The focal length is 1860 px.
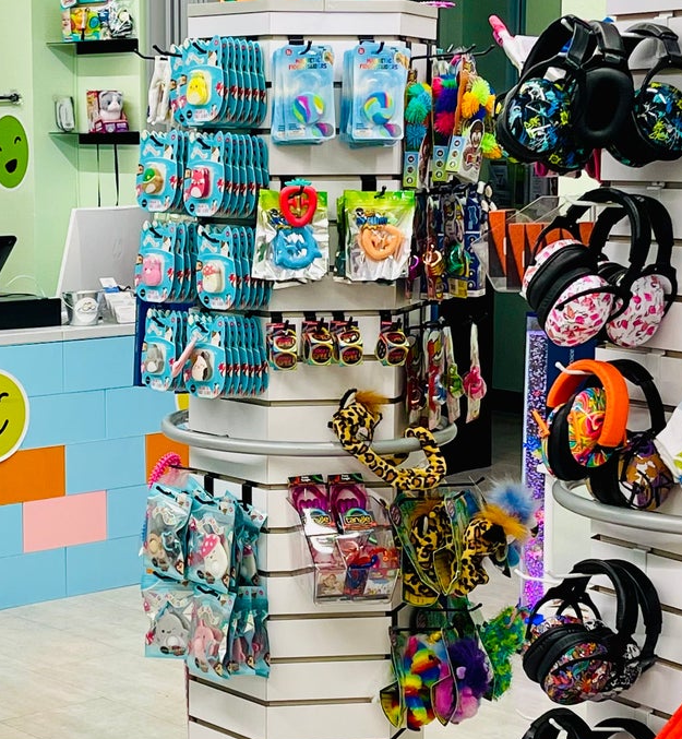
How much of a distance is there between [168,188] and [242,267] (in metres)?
0.22

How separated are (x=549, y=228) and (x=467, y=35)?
7.58 metres

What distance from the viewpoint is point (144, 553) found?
12.4 feet

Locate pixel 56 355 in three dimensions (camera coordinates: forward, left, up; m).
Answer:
(6.33, 0.97, 0.05)

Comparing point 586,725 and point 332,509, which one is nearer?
point 586,725

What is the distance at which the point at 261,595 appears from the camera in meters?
3.59

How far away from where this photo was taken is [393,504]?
3644mm

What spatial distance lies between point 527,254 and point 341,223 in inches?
14.2

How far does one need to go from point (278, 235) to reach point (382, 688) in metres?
0.92

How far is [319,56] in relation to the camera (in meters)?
3.47

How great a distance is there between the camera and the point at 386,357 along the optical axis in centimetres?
362

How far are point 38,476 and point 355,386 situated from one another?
288 cm

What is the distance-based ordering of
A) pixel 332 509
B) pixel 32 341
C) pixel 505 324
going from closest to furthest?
pixel 332 509 < pixel 32 341 < pixel 505 324

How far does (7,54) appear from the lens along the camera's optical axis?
8.30 m

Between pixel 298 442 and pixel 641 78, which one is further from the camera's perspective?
pixel 298 442

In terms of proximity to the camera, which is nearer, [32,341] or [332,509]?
[332,509]

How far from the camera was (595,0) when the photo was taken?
5.95 m

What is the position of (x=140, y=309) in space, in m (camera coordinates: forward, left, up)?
(3.77, 0.41, 0.12)

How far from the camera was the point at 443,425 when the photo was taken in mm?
3776

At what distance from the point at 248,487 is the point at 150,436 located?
3.00 m

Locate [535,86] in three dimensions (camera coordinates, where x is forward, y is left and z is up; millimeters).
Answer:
(2883, -292, 423)

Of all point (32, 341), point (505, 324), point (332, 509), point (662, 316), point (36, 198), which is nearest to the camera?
point (662, 316)

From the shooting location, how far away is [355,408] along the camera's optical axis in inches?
141
